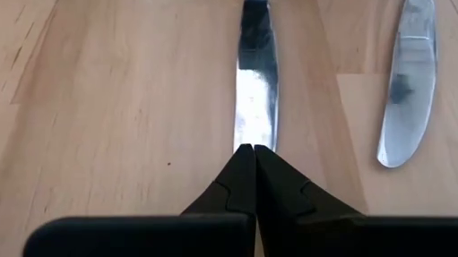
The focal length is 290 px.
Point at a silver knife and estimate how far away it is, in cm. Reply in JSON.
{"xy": [415, 59], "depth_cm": 12.8}
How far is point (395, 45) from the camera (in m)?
0.132
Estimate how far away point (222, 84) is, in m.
0.128
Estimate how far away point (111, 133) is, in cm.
11.8
